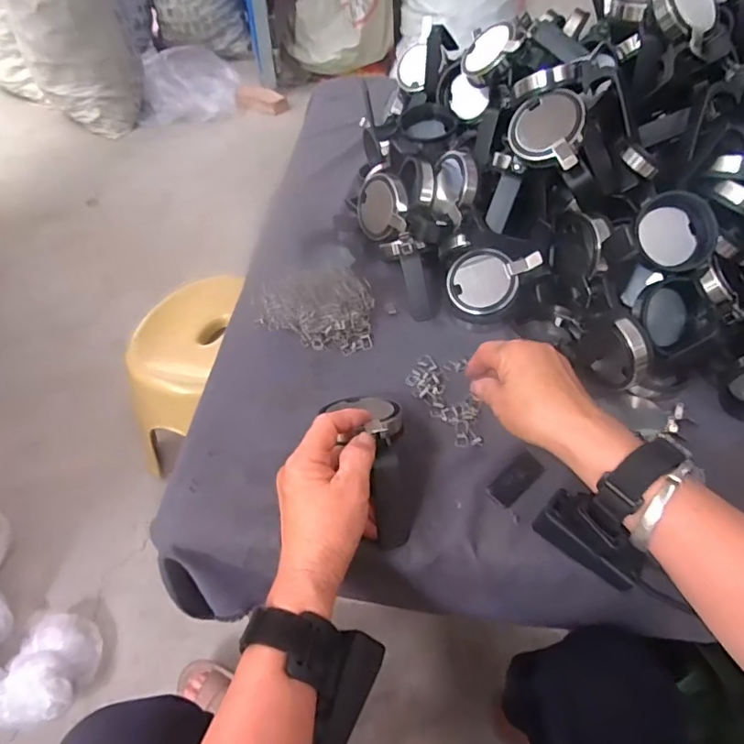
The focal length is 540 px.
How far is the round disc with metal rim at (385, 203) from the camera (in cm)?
60.0
